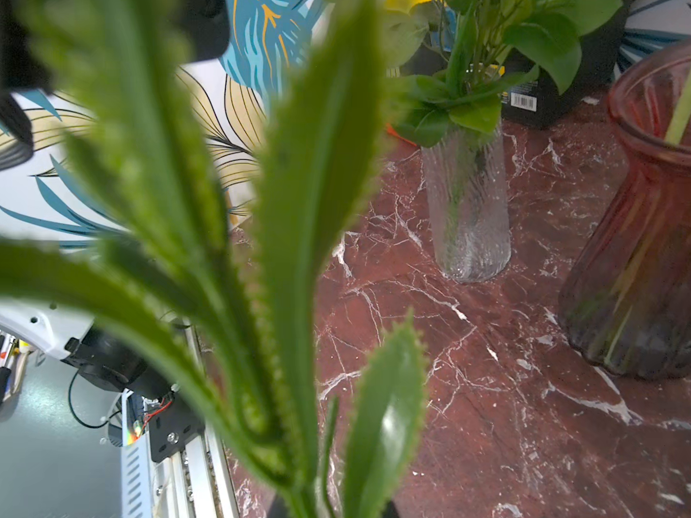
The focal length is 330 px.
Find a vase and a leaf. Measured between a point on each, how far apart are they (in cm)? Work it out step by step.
Vase: pixel (463, 163), depth: about 28.5 cm
Leaf: pixel (393, 399), depth: about 5.9 cm
Gap in the image plane: about 15.2 cm
Depth gap = 28.5 - 5.9 = 22.6 cm
Total distance = sqrt(gap in the image plane^2 + depth gap^2) = sqrt(15.2^2 + 22.6^2) = 27.2 cm
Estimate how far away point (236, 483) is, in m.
0.352
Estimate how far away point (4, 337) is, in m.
0.713
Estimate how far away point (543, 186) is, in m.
0.423
